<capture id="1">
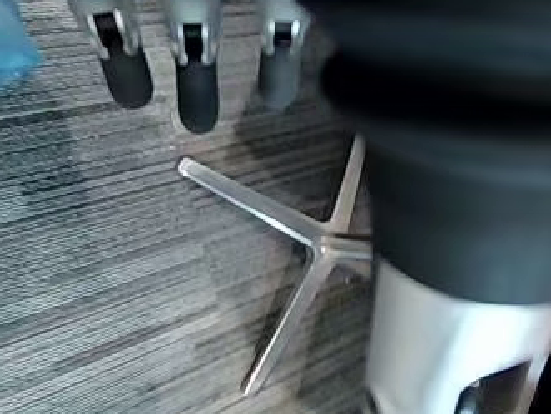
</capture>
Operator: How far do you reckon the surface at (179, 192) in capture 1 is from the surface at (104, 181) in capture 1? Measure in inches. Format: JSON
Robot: {"estimate_in": 3.9}
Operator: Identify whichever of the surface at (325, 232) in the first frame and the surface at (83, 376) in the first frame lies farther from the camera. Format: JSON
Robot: {"estimate": "surface at (325, 232) in the first frame"}
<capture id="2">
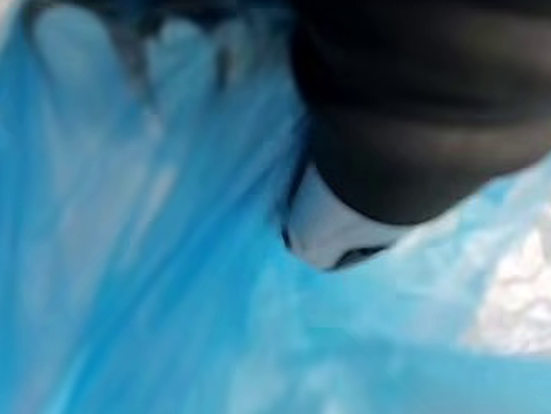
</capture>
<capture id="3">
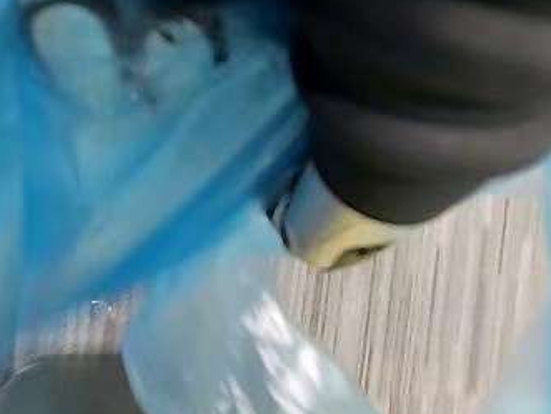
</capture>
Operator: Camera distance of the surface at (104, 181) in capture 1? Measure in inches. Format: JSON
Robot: {"estimate_in": 24.1}
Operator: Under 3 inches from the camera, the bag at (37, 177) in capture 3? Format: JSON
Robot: {"estimate": false}
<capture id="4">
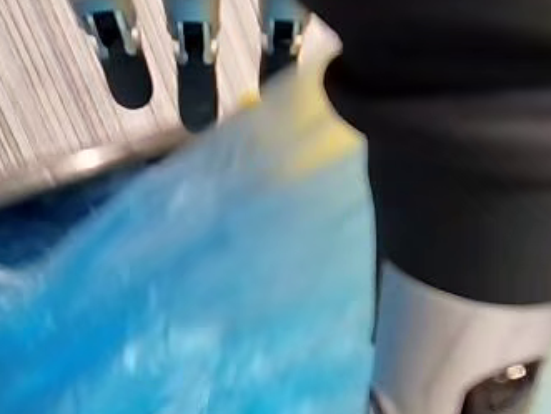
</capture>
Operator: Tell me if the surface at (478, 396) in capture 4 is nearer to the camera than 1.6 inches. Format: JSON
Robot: {"estimate": false}
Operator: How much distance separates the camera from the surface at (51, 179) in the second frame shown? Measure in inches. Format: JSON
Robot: {"estimate_in": 3.6}
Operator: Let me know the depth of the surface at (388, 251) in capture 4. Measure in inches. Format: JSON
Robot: {"estimate_in": 2.7}
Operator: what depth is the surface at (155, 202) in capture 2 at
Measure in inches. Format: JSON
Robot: {"estimate_in": 3.6}
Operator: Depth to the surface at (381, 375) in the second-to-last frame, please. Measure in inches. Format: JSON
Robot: {"estimate_in": 33.6}
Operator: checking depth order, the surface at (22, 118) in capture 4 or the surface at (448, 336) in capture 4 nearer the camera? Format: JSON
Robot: {"estimate": "surface at (448, 336) in capture 4"}
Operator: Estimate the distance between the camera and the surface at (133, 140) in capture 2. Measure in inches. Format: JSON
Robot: {"estimate_in": 3.5}
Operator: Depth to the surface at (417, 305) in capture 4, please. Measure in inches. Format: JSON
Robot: {"estimate_in": 2.7}
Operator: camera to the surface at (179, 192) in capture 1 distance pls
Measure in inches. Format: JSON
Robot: {"estimate_in": 26.2}
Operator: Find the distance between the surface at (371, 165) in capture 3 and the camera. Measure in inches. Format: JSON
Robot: {"estimate_in": 2.5}
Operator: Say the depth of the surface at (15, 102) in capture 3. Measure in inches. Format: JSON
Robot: {"estimate_in": 3.9}
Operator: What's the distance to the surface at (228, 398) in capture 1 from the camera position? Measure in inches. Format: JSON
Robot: {"estimate_in": 28.0}
